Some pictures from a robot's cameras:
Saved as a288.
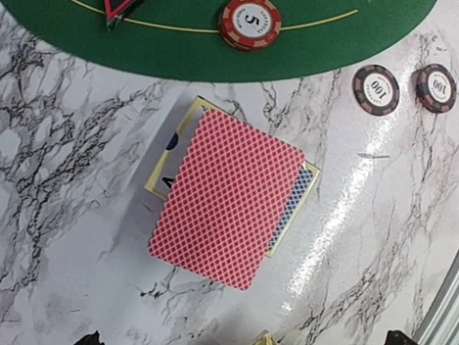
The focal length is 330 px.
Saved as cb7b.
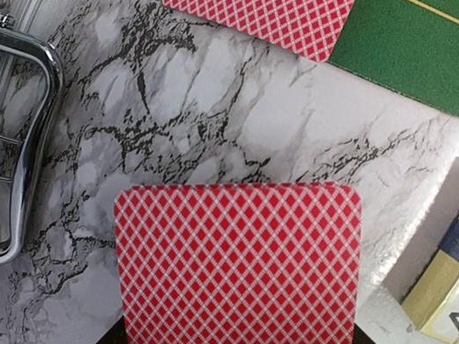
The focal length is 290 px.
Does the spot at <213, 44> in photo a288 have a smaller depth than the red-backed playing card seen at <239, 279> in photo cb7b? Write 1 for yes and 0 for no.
0
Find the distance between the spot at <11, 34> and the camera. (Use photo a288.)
20.3 centimetres
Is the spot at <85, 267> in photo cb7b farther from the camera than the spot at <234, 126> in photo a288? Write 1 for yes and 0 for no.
0
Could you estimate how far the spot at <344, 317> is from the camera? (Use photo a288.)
22.8 centimetres
